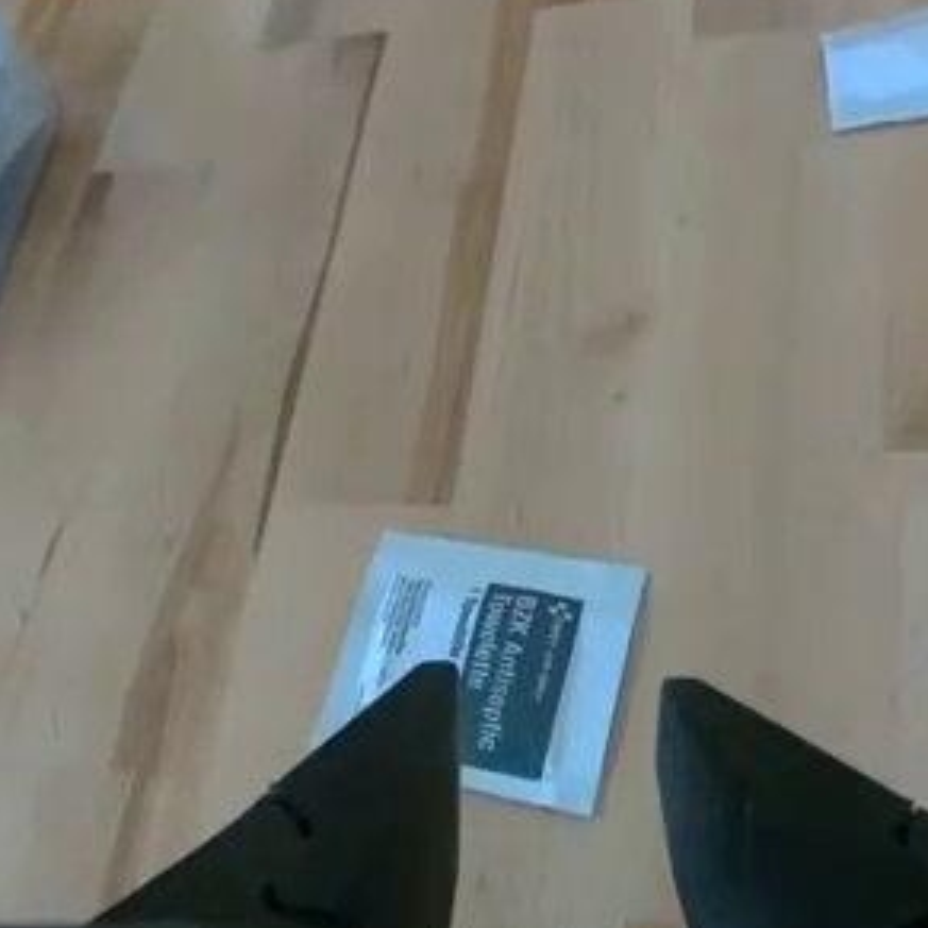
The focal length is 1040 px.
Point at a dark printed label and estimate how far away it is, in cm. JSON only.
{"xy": [524, 623], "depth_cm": 20.6}
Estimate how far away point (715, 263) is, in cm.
23.1
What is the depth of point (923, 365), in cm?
20.7
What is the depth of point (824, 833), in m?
0.071
